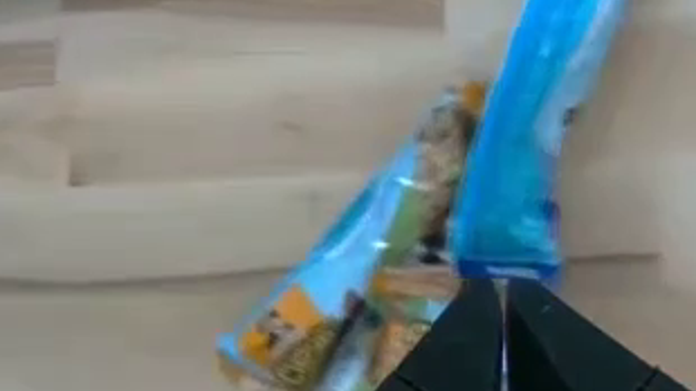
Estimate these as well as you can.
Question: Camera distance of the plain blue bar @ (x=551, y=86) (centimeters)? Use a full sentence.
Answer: Relative to the camera, the plain blue bar @ (x=551, y=86) sits at a depth of 20.9 cm.

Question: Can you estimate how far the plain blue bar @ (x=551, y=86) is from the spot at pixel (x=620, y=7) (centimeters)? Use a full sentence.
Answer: The Euclidean distance from the spot at pixel (x=620, y=7) to the plain blue bar @ (x=551, y=86) measures 3.4 cm.

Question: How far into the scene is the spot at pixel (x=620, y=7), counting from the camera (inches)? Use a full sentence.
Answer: The range from the camera to the spot at pixel (x=620, y=7) is 8.4 in.

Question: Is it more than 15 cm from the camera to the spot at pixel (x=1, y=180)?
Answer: Yes

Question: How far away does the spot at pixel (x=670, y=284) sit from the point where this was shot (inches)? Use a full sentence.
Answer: Looking through the camera, the spot at pixel (x=670, y=284) is about 8.4 in away.

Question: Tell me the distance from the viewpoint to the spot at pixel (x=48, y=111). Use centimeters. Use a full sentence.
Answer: Looking through the camera, the spot at pixel (x=48, y=111) is about 32.6 cm away.

